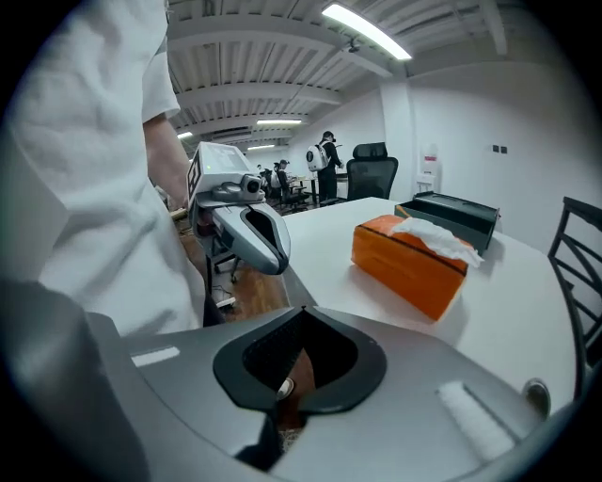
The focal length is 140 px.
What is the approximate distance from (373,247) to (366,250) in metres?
0.017

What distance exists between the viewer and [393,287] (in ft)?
0.585

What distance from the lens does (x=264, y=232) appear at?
0.171m

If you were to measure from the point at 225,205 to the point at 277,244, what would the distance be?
0.241 ft

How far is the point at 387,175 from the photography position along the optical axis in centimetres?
92.3

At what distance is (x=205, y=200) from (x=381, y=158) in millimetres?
1217

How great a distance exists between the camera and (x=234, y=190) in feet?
0.497

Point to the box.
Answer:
(410, 267)

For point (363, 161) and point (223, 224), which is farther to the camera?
point (363, 161)

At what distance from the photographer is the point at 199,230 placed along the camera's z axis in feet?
0.507

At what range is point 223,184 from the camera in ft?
0.487

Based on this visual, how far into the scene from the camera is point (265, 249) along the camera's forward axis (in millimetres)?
134

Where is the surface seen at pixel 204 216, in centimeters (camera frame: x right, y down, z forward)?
(-11.6, -2.7, 14.8)

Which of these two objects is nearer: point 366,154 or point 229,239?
point 229,239

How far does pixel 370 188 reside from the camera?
3.411 feet

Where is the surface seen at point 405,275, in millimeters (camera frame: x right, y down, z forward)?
(134, 46, 158)

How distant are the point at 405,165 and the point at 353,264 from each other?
261.3 cm

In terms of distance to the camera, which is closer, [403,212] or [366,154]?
[403,212]
